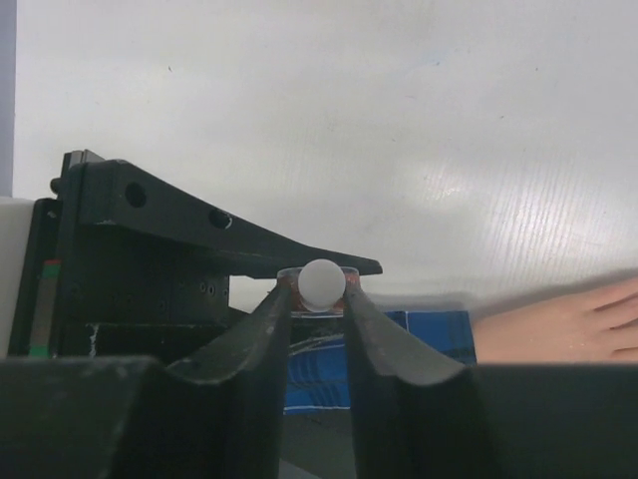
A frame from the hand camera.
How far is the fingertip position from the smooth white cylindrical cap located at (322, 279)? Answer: Approximately 1.0 in
